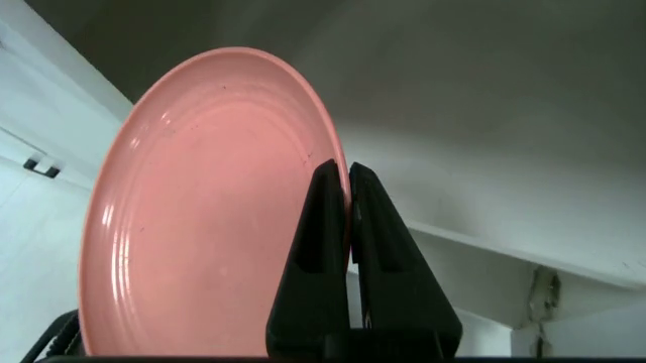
The camera depth at the plate at pixel <202, 211> is 166 mm.
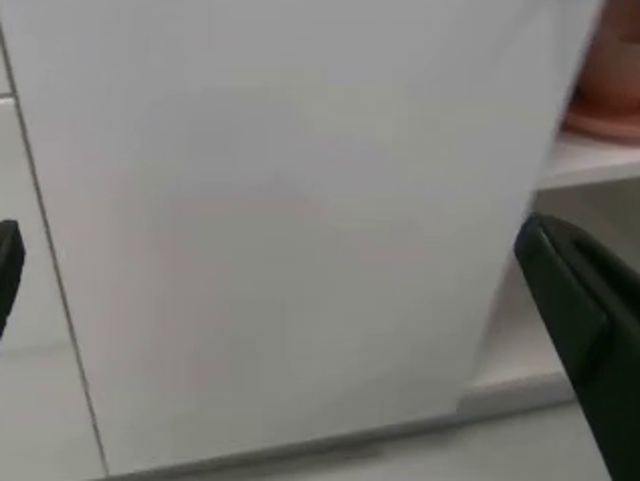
The camera depth at point <293, 368> is 578 mm.
